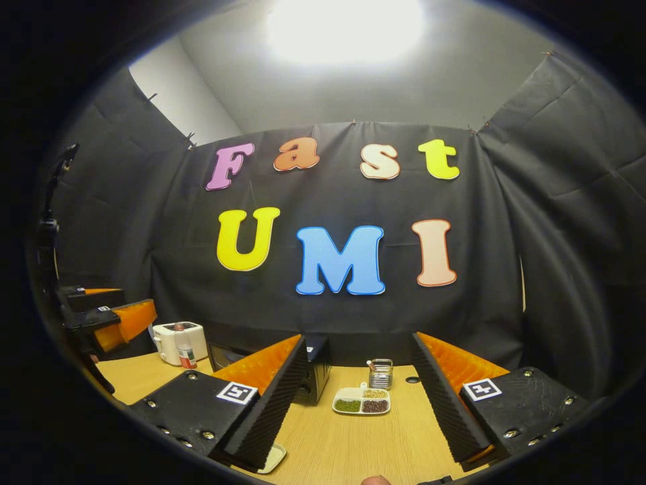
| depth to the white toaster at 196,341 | 27 inches |
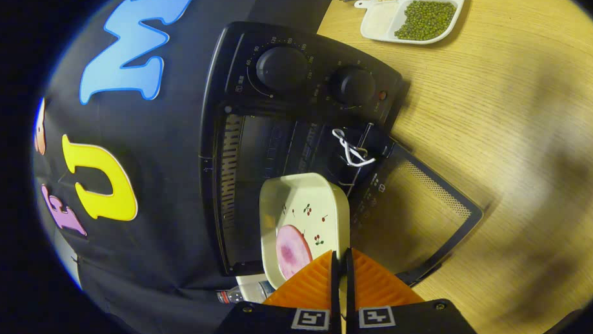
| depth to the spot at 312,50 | 5 inches |
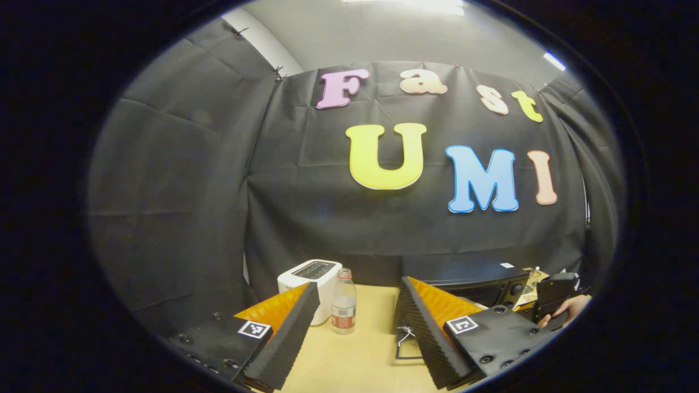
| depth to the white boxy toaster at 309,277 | 17 inches |
